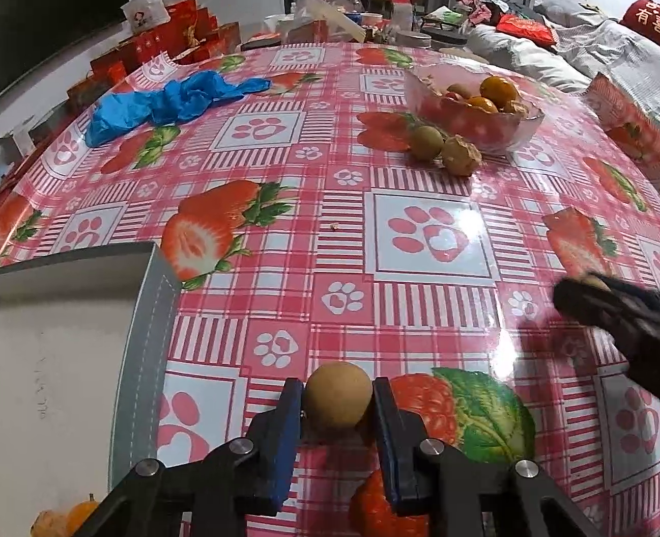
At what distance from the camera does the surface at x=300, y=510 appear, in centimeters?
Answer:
Its depth is about 9.5 cm.
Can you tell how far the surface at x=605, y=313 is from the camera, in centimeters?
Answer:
I'd say 9.8 cm.
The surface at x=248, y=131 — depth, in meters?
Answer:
I'd say 0.256 m.
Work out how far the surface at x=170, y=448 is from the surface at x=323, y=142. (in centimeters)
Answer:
Roughly 22.8 cm in a straight line.
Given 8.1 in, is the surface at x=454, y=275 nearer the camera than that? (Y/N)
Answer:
Y.
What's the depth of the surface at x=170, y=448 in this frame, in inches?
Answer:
It's 4.3 in away.
